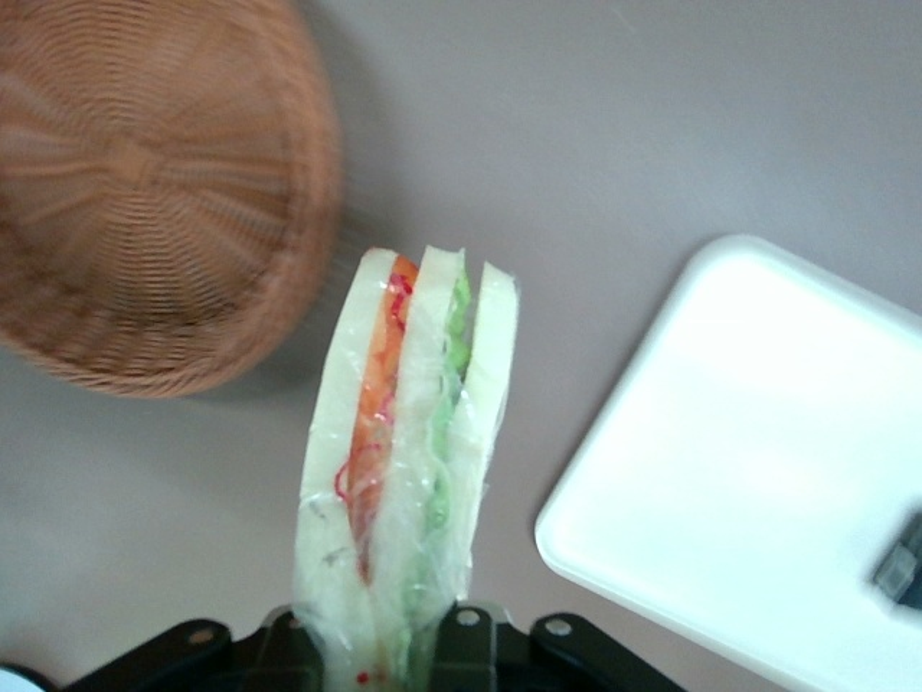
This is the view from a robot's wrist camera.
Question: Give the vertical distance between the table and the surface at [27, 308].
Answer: 35 mm

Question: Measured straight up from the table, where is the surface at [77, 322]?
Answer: 29 mm

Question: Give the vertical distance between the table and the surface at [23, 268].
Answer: 23 mm

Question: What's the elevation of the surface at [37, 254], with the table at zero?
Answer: 17 mm

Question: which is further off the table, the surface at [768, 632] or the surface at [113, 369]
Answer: the surface at [113, 369]

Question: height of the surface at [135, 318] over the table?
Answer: 17 mm

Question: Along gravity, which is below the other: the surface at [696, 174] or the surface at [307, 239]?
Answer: the surface at [696, 174]

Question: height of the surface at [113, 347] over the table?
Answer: 35 mm

